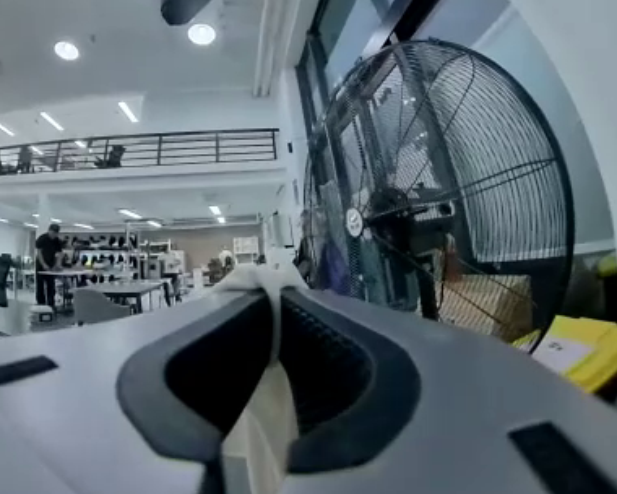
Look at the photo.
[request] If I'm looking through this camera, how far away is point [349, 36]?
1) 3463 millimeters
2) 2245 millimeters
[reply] 2) 2245 millimeters
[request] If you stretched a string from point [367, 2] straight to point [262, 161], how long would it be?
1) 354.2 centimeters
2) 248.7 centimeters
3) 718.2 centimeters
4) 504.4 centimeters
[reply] 1) 354.2 centimeters
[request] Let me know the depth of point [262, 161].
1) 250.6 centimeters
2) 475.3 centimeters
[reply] 2) 475.3 centimeters
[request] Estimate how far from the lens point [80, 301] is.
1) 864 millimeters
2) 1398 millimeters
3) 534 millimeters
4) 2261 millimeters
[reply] 2) 1398 millimeters
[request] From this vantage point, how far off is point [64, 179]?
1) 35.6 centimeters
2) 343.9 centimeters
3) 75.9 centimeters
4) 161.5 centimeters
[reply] 2) 343.9 centimeters
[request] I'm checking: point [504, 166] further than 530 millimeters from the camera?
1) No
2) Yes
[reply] 2) Yes
